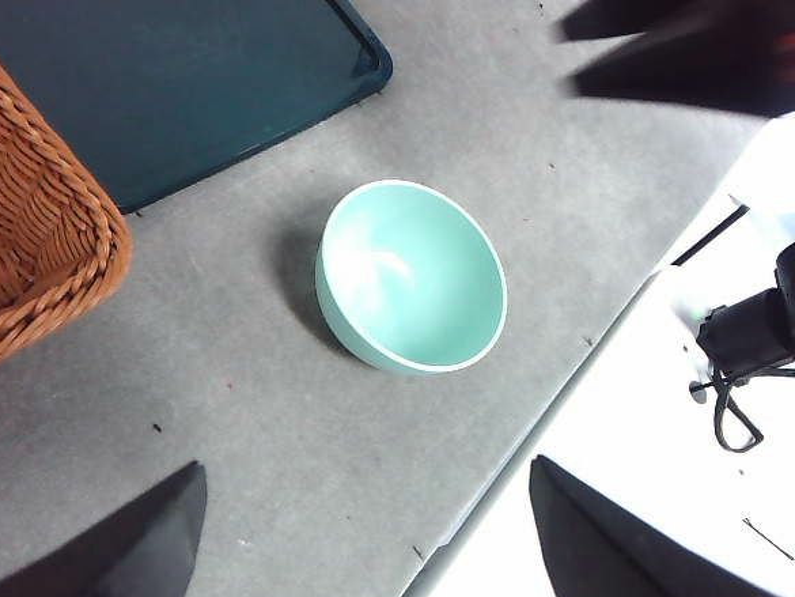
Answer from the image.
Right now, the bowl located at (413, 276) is 295 millimeters from the gripper tips.
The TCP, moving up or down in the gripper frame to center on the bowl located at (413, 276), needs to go 41 millimeters down.
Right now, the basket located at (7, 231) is 261 millimeters from the gripper tips.
